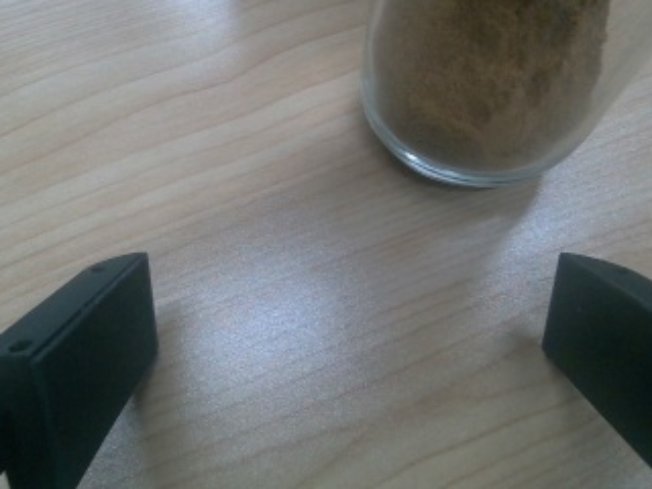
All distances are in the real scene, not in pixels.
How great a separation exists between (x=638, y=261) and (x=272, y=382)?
119mm

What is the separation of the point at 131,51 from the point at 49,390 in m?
0.16

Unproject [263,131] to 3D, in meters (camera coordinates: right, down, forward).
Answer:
(-0.023, -0.042, 0.162)

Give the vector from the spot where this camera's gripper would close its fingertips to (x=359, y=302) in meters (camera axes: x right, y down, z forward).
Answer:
(0.004, 0.010, 0.019)

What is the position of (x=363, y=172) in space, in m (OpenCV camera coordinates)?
(0.013, -0.025, 0.155)

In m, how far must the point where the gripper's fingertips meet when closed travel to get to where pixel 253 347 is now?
0.04

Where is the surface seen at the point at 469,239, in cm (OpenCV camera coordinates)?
(4.6, -0.2, 14.4)

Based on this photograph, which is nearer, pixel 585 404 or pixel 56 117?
pixel 585 404

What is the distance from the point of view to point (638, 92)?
0.583ft

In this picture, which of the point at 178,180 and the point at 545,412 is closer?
the point at 545,412

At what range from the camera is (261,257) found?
5.46 inches

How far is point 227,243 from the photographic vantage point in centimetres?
14.0

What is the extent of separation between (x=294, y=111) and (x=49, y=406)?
131mm

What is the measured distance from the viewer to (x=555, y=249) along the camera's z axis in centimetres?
14.3

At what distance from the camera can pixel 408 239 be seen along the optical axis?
0.14 meters

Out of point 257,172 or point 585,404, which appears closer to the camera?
point 585,404

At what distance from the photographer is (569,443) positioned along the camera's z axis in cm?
11.8

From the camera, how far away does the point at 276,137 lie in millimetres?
161

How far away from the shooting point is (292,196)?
0.15 metres

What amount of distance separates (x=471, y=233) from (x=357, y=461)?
3.06 inches

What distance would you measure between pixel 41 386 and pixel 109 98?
139 mm

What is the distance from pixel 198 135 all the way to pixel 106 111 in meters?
0.04

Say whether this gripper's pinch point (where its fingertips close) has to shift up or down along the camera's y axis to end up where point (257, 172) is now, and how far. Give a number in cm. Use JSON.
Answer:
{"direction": "up", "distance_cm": 3.3}

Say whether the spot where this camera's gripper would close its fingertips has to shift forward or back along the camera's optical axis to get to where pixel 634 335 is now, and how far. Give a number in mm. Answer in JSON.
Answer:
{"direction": "back", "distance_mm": 35}

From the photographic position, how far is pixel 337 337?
12.8 centimetres
